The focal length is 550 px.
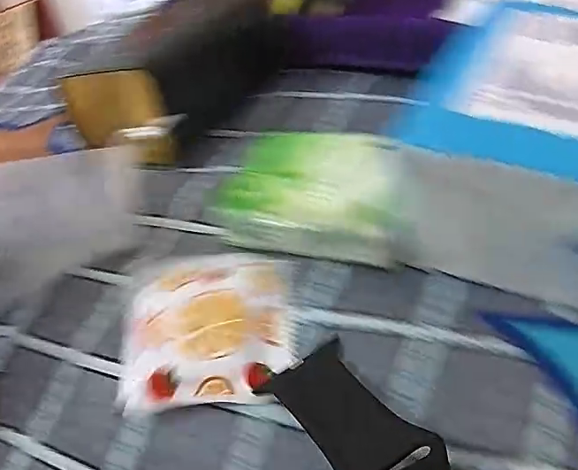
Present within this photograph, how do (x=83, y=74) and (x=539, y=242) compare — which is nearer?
(x=539, y=242)

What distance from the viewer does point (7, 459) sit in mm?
176

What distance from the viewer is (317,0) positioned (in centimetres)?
37.0

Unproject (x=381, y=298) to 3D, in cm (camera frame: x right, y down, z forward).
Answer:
(3.3, 2.3, 19.1)

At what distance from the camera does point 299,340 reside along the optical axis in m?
0.184

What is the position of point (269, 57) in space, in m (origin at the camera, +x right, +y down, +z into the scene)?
(-0.017, -0.113, 0.336)

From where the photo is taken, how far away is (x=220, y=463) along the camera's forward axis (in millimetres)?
158

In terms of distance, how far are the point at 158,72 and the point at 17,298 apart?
0.127 metres

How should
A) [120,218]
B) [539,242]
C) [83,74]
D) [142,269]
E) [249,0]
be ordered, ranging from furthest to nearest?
[249,0] > [83,74] > [120,218] > [142,269] > [539,242]

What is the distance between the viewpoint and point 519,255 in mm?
173

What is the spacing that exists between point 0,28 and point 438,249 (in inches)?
39.42

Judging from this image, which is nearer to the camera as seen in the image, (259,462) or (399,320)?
(259,462)

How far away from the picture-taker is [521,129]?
0.161 metres

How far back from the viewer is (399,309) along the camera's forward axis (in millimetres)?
185

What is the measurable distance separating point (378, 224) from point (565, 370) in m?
0.081

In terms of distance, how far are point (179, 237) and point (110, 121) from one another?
0.321 ft

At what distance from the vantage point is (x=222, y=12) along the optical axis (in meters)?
0.299
